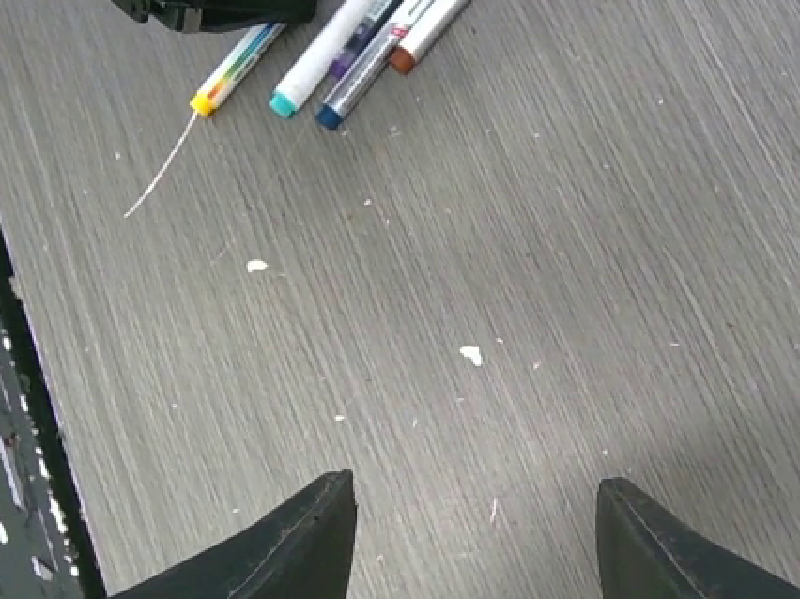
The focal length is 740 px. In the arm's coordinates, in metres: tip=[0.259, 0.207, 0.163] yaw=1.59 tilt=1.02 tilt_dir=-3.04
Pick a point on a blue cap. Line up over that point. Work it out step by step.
Blue cap: at (278, 104)
Going straight down, the gripper lands at: (526, 499)
Error right in the image ≈ -0.108 m
Error up in the image ≈ 0.174 m
Image right, in the arm's axes = (cos(yaw), sin(yaw)) = (cos(1.59), sin(1.59)) = (-0.019, 1.000)
Image up, in the arm's axes = (-sin(yaw), cos(yaw)) = (-1.000, -0.019)
Move = error right × image right + error up × image up = -0.108 × (-0.019, 1.000) + 0.174 × (-1.000, -0.019) = (-0.172, -0.111) m
Goal = tip + move = (0.259, 0.207) + (-0.172, -0.111) = (0.087, 0.096) m
Length of the move = √((-0.172)² + (-0.111)²) = 0.205 m
Lined up to begin with (within 0.02 m)? 0.205 ≥ 0.02, so no
